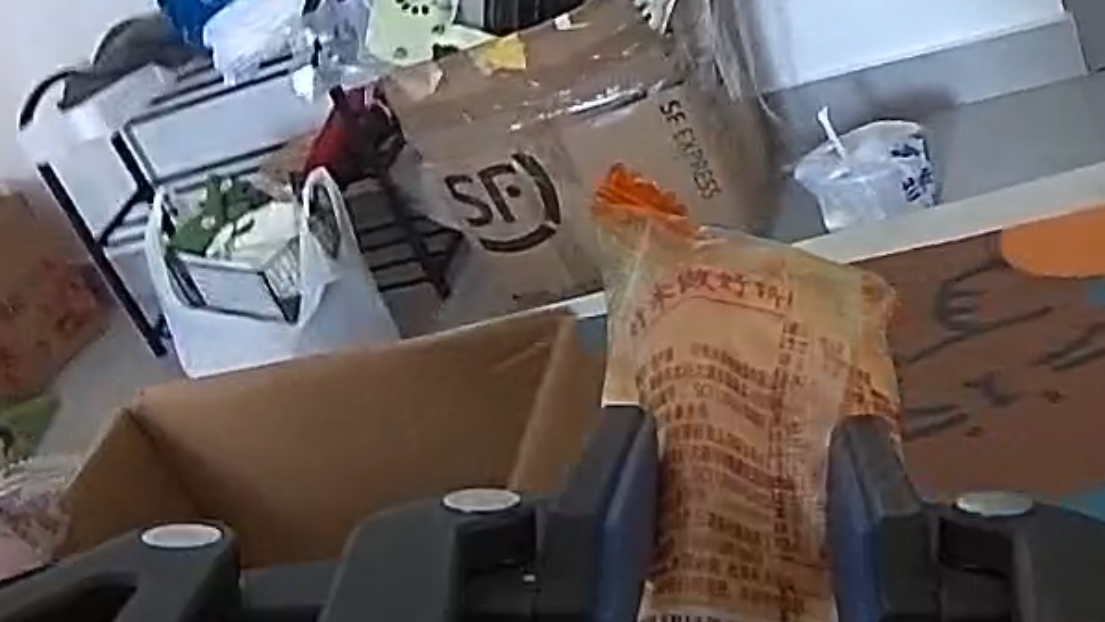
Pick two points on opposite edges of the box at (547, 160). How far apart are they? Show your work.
Actual size ~ 46.6 cm
Edges: (426, 204), (754, 86)
Size in the image = sqrt((754 - 426)**2 + (204 - 86)**2) = 349 px
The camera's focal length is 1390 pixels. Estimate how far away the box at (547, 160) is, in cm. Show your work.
Depth = focal length * actual size / size in the image = 1390 * 46.6 / 349 = 185.6 cm
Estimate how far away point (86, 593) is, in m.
0.08
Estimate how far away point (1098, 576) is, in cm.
8.7
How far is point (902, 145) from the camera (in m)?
1.82
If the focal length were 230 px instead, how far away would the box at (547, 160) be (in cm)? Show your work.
Depth = focal length * actual size / size in the image = 230 * 46.6 / 349 = 30.7 cm
